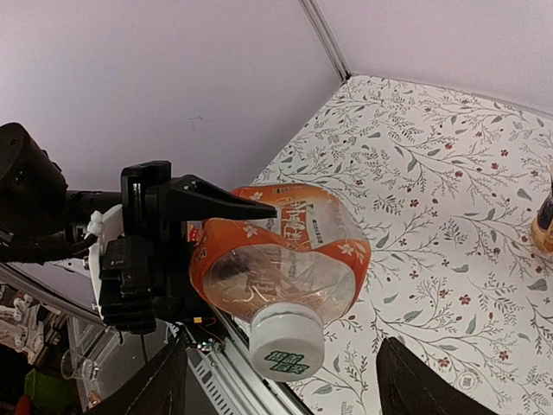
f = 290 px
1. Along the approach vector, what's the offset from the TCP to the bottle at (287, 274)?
0.053 m
